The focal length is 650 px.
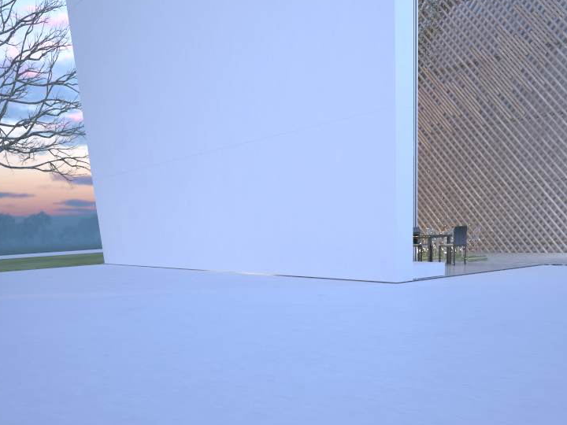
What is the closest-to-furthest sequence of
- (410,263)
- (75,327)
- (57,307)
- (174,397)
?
1. (174,397)
2. (75,327)
3. (57,307)
4. (410,263)

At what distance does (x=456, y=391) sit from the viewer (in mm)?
2032

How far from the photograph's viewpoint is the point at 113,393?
2.29m

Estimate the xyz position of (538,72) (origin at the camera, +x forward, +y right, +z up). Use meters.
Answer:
(9.06, 3.21, 1.67)

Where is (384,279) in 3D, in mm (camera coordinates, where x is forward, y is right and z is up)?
(5859, 892, -562)

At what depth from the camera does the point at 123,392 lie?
2.29m

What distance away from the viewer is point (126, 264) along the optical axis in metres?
11.2

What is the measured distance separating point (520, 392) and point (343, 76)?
4626mm

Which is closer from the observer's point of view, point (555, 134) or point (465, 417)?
point (465, 417)

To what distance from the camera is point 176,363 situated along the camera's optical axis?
277cm

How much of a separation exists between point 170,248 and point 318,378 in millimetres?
7529

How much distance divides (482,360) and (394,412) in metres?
0.80

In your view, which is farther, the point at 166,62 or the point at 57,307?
the point at 166,62

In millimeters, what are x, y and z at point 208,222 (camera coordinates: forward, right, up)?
(8620, -940, -143)

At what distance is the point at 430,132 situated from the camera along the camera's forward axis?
1036cm

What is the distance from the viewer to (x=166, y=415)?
6.38 feet

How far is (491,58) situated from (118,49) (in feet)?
16.8

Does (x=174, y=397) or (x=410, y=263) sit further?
(x=410, y=263)

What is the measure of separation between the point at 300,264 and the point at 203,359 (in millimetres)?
4164

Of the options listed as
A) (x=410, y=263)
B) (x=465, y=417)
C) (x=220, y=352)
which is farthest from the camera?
(x=410, y=263)

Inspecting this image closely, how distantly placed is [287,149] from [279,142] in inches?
5.8

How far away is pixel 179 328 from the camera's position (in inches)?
149

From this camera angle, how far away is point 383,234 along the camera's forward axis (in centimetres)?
587
